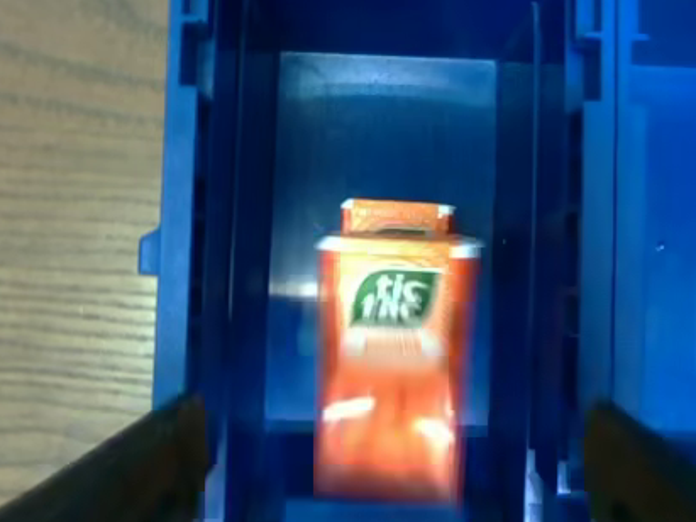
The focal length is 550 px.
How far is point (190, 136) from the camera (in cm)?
11.8
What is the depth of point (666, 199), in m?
0.21
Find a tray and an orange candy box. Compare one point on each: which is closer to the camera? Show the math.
Tray: at (596, 177), depth ≈ 12.4 cm
Orange candy box: at (393, 353), depth ≈ 15.5 cm
Comparison: 12.4 < 15.5
Answer: tray
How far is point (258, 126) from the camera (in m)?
0.17
